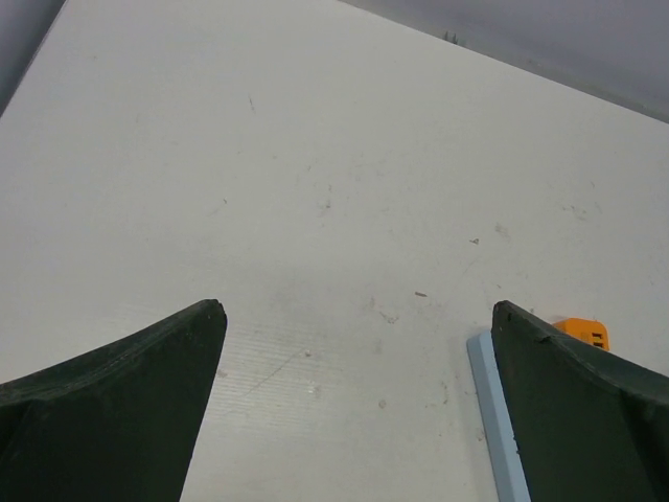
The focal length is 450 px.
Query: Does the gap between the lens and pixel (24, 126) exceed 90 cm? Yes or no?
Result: no
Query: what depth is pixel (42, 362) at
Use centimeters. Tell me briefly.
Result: I'd estimate 34.4 cm.
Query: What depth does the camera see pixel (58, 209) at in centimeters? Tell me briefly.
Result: Roughly 38.8 cm from the viewpoint.
